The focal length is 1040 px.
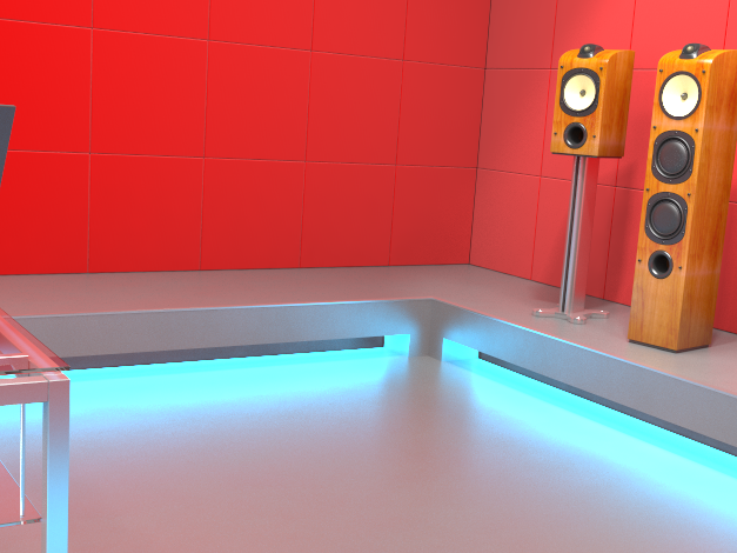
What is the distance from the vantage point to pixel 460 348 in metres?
4.36

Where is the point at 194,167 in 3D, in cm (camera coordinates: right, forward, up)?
(-76, 457, 47)

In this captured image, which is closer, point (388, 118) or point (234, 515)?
point (234, 515)

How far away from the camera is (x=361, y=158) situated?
5.01 meters

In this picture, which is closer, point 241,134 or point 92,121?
point 92,121

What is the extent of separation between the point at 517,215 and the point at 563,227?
13.2 inches

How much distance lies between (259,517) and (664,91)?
204cm

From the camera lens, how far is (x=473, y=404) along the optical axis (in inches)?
146

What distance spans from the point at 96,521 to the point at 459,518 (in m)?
0.89

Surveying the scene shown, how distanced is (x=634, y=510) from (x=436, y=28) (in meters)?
2.99

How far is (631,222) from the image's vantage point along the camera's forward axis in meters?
4.46

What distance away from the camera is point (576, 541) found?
253 centimetres

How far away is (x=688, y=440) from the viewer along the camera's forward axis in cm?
343

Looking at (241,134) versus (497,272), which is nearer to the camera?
(241,134)

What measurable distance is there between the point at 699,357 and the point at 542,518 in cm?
117

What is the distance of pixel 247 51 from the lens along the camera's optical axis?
15.1 feet

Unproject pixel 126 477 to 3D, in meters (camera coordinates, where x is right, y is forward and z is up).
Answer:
(-0.64, 2.78, -0.53)

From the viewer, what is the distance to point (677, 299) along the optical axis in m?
3.56

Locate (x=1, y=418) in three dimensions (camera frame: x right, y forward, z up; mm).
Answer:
(-1122, 3208, -434)

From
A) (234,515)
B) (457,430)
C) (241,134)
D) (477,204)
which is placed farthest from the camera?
(477,204)

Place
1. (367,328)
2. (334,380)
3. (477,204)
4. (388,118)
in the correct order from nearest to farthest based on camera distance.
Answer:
1. (334,380)
2. (367,328)
3. (388,118)
4. (477,204)

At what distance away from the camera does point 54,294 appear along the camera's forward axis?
154 inches

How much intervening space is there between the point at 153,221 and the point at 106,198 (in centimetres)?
23
